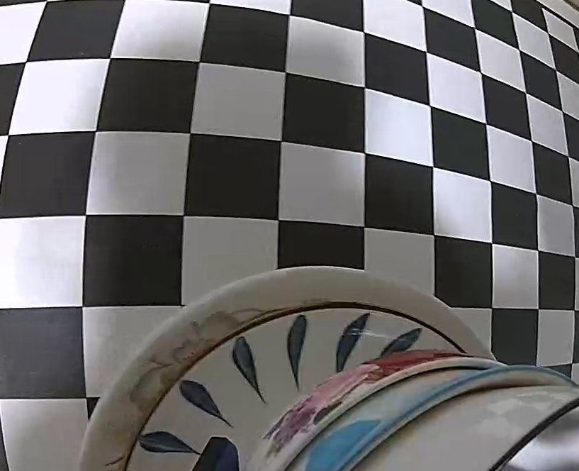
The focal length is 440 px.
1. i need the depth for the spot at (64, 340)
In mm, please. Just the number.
145
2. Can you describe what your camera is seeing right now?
I see decorated dishware, including a plate with dark blue leaf-like marks, on a black-and-white checkered surface.
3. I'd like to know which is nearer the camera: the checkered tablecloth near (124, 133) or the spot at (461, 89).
checkered tablecloth near (124, 133)
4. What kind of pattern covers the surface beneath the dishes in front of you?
Black-and-white checks
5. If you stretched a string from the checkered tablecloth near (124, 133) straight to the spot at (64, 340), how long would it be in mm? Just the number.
81
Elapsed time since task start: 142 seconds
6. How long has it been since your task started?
It has been 142 seconds since the task started.
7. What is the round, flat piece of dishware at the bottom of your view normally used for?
It is normally used for serving or holding food.
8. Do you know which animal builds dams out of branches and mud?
The beaver
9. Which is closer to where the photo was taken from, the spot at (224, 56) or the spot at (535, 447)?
spot at (535, 447)
